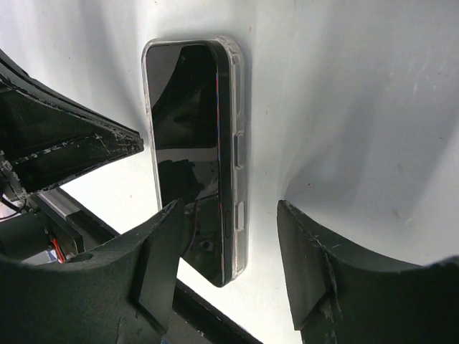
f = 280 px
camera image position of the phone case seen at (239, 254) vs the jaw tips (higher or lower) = Lower
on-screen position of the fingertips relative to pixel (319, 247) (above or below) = Above
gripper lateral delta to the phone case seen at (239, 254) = Right 0.006 m
